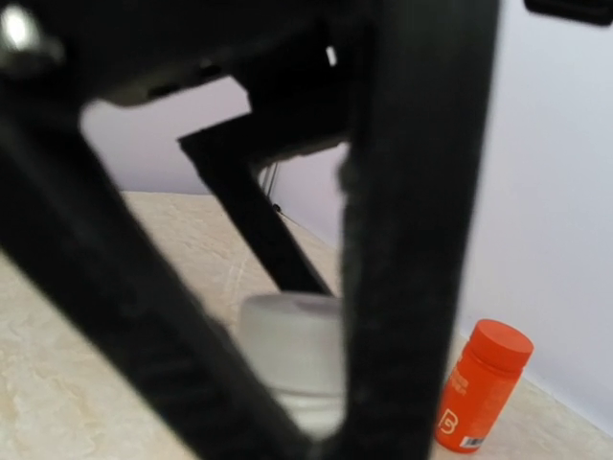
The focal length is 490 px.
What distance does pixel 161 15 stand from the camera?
4.1 cm

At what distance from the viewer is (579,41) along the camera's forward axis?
1.746ft

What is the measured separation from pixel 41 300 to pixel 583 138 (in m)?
0.61

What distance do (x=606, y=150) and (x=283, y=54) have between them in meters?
0.53

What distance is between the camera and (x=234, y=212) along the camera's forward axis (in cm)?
13.3

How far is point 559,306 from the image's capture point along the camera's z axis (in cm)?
55.2

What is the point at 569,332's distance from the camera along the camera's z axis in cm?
54.1

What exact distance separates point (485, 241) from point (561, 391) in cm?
21.7

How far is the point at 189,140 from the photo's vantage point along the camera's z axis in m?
0.13

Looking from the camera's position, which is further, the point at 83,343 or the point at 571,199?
the point at 571,199

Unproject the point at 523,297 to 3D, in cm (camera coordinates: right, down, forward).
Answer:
(28.2, 8.6, 58.8)

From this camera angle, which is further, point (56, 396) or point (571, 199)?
point (571, 199)

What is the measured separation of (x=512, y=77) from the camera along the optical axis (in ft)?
1.97

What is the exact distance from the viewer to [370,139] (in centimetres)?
3.8

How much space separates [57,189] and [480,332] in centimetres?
37.6

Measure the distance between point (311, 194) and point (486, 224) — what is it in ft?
1.14

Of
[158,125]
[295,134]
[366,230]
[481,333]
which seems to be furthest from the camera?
[158,125]

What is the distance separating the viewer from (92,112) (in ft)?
2.32

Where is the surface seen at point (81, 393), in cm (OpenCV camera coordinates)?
(-15.9, 11.8, 32.6)

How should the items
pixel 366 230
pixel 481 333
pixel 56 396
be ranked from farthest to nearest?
pixel 481 333 → pixel 56 396 → pixel 366 230

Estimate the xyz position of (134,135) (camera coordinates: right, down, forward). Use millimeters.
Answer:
(-274, -154, 770)

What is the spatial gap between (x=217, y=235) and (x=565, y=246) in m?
0.47

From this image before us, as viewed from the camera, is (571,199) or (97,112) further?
(97,112)
